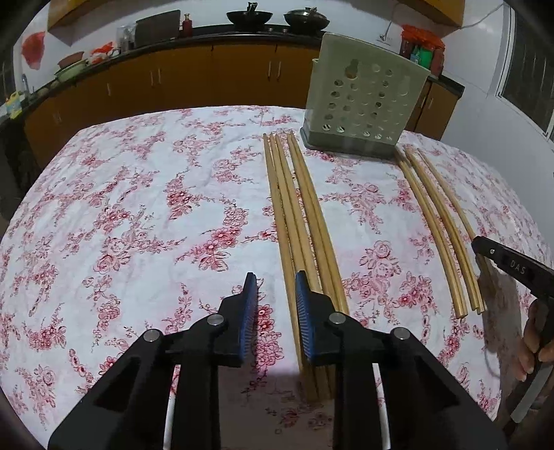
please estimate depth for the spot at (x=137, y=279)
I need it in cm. 12.4 cm
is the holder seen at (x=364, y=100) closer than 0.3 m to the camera yes
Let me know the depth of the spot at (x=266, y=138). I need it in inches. 9.9 in
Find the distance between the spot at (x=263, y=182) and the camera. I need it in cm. 19.9 cm
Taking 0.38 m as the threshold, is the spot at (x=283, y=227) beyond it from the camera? no
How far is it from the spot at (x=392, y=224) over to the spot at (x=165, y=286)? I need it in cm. 19.6 cm
